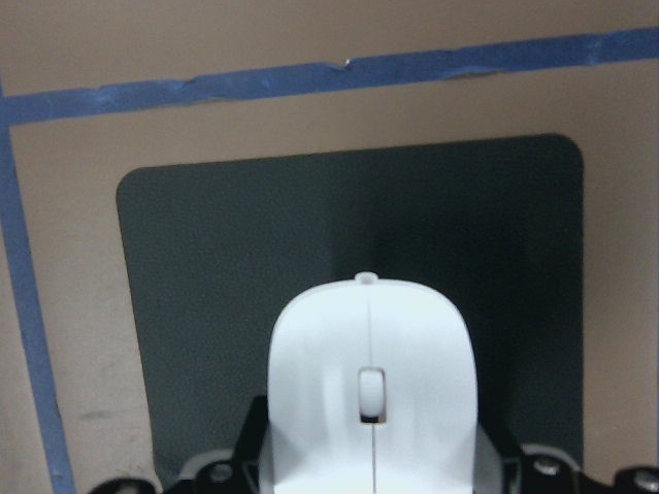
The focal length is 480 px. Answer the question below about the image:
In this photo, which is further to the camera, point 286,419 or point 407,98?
point 407,98

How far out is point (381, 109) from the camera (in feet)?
0.544

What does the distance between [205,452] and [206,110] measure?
0.428 ft

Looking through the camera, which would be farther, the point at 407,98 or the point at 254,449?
the point at 407,98

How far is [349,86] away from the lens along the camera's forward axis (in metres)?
0.165

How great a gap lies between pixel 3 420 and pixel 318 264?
5.75 inches

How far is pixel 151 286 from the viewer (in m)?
0.181

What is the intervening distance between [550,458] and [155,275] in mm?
141

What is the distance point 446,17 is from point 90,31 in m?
0.123

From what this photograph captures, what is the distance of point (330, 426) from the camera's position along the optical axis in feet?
0.439

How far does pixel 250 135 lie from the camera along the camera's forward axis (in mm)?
171

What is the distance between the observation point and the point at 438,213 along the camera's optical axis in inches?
6.65

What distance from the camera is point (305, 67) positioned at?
0.542ft

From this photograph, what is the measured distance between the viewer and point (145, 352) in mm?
185

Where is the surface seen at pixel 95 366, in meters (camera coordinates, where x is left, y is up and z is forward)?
(0.092, -0.047, 0.189)

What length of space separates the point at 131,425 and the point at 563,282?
0.569 feet

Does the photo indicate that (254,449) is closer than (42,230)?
Yes

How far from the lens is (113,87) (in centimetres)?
17.2

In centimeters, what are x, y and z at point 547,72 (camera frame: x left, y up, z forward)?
(-7.3, 5.8, 16.0)

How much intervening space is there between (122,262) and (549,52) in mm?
168

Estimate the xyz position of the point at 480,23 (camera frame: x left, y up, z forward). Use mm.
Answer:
(-50, 74, 158)
